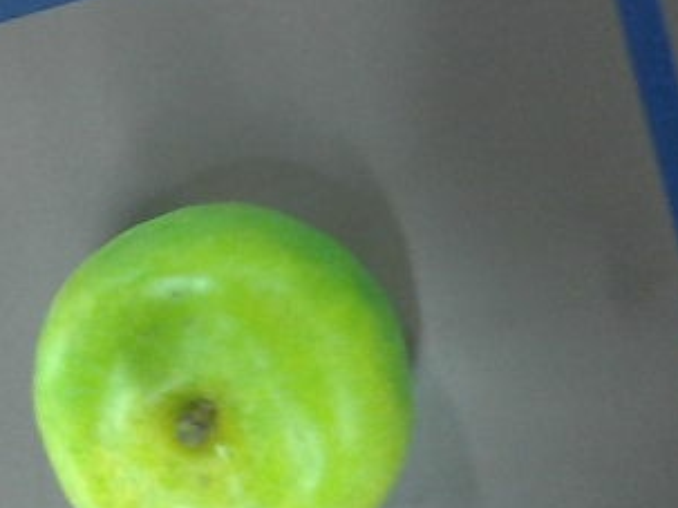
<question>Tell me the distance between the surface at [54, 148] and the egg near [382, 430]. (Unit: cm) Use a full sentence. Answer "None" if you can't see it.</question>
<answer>None</answer>
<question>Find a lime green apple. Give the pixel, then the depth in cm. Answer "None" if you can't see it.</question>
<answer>[222, 394], 21.4 centimeters</answer>
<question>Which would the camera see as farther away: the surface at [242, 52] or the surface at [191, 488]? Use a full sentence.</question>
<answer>Measured from the camera, the farther of the surface at [242, 52] and the surface at [191, 488] is the surface at [242, 52].</answer>
